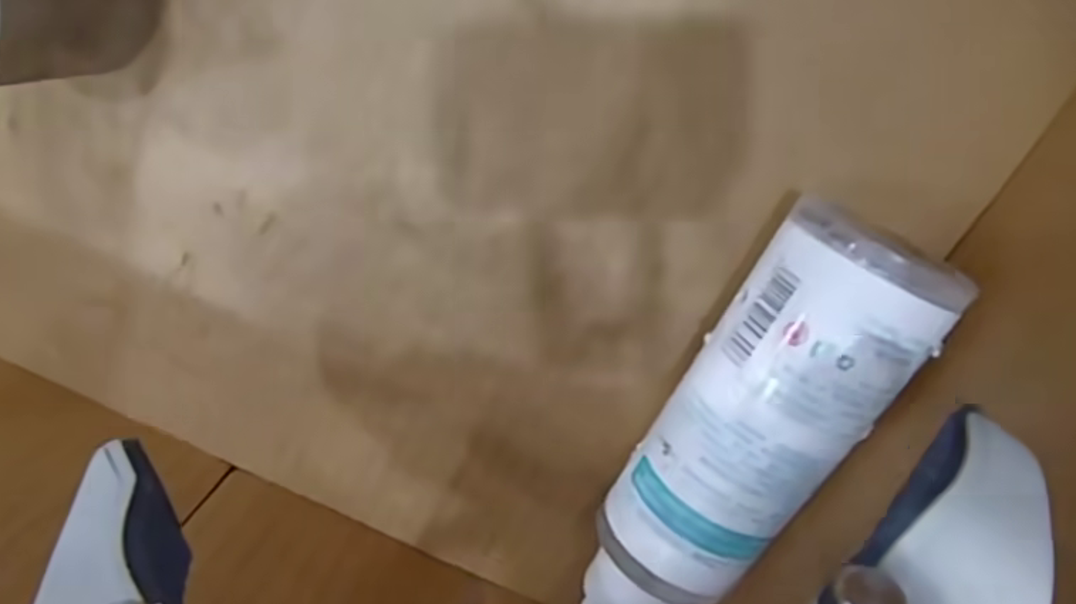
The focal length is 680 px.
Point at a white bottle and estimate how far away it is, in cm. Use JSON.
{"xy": [839, 314], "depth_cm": 13.5}
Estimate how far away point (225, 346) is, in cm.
19.1
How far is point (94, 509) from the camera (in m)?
0.097
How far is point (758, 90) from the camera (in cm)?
14.4
